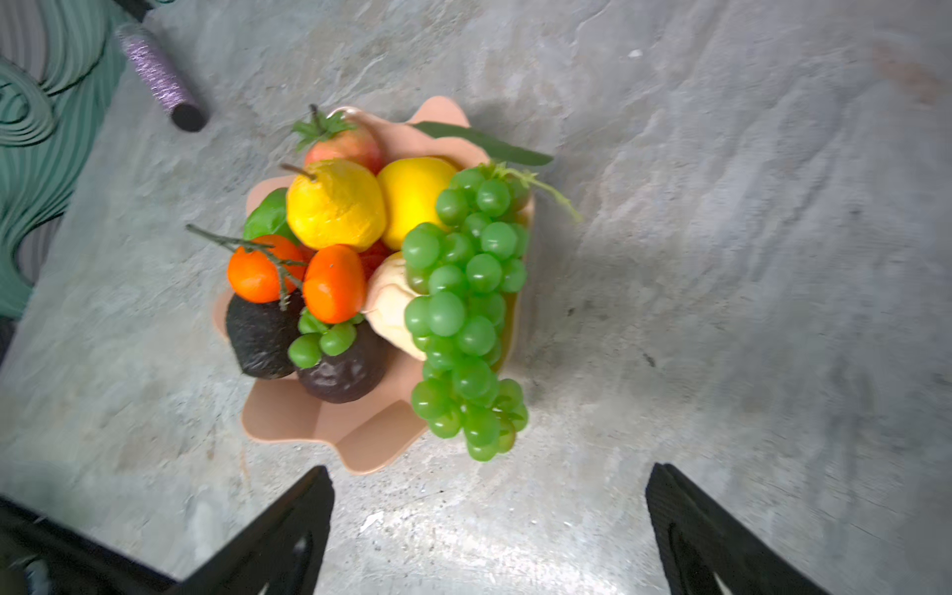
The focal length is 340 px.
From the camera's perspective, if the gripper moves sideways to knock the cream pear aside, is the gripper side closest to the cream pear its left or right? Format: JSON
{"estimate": "left"}

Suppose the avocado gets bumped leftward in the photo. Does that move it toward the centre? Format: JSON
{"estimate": "no"}

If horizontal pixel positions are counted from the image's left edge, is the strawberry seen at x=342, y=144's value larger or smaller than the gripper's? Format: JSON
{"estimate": "smaller"}

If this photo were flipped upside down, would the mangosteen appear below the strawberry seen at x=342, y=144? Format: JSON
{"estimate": "no"}

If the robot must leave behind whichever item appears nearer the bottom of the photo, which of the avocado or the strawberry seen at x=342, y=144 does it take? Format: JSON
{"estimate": "the strawberry"}

